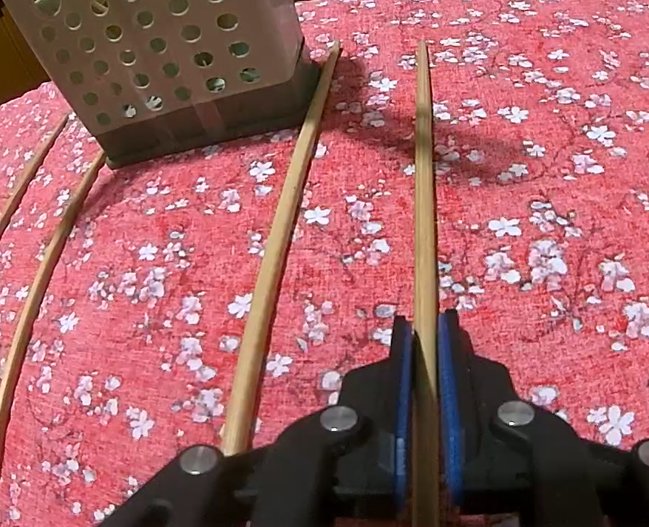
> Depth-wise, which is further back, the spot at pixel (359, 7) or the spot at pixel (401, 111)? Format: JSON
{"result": "spot at pixel (359, 7)"}
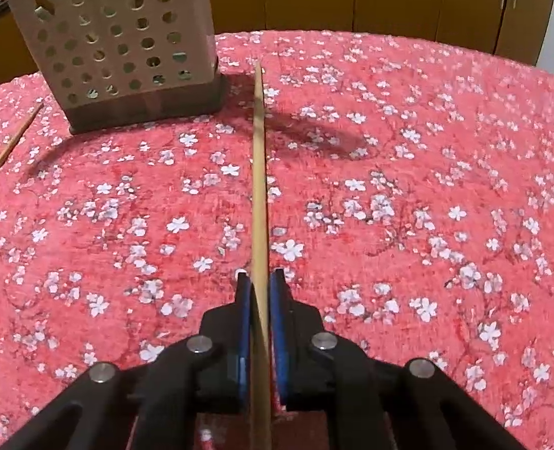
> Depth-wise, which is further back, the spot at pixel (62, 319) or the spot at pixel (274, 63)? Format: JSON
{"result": "spot at pixel (274, 63)"}
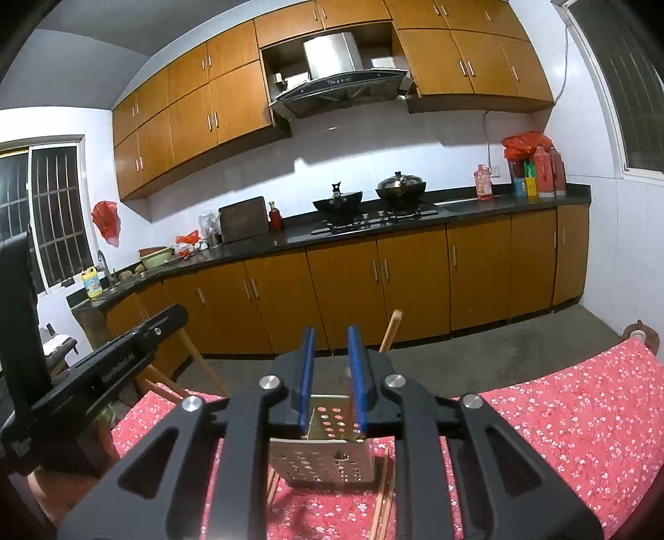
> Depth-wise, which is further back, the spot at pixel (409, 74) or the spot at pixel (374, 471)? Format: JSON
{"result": "spot at pixel (409, 74)"}
